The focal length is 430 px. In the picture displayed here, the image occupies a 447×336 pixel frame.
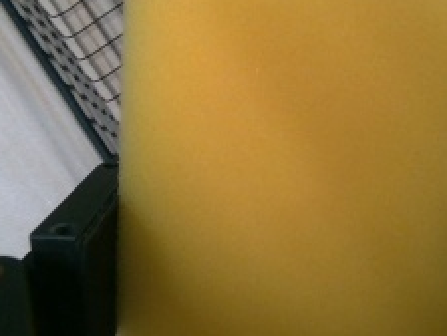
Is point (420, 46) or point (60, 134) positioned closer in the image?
point (420, 46)

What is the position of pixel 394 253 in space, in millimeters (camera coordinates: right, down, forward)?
(28, 14, 68)

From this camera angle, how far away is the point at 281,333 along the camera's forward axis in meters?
0.071

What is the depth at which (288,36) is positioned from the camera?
0.066 m

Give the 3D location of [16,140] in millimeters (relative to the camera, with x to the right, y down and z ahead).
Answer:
(-99, -14, 216)

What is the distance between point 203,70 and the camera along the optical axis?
6.8cm

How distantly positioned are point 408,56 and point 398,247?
0.100 ft

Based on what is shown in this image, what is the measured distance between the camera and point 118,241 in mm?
78

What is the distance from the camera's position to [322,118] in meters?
0.067

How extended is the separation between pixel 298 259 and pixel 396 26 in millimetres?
40

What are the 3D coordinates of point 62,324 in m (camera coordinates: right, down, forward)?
(-0.024, 0.024, 0.069)

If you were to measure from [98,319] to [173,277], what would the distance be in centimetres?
1.3

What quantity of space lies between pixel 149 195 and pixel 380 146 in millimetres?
38

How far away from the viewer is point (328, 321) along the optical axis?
0.229ft

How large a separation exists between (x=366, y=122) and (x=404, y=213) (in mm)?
16

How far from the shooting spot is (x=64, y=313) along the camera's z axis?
0.225 ft

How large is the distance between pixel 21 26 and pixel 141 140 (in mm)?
91

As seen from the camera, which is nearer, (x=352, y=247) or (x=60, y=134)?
(x=352, y=247)

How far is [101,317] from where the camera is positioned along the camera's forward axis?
7.4cm

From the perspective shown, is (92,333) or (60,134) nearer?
(92,333)

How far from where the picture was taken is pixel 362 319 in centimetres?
6.9
